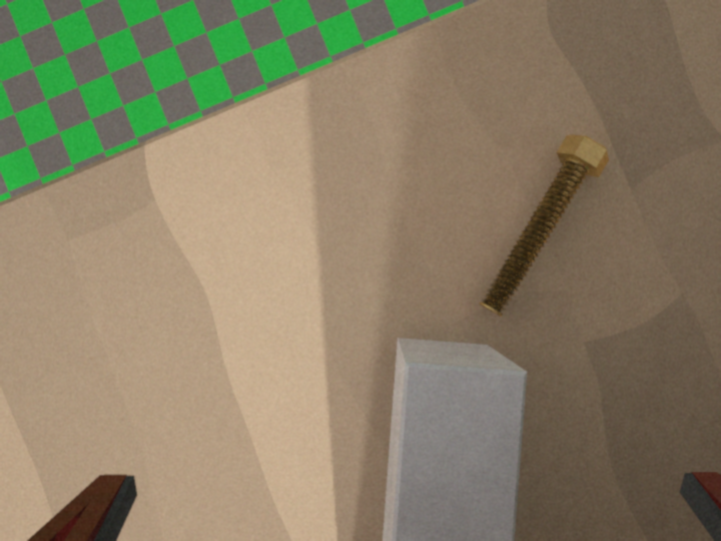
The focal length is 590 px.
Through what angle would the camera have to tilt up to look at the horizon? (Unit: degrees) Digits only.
88
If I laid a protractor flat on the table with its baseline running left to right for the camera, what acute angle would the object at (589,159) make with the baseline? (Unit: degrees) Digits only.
59
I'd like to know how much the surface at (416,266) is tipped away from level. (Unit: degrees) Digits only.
0
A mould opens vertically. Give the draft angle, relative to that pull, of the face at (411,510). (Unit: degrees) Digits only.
90
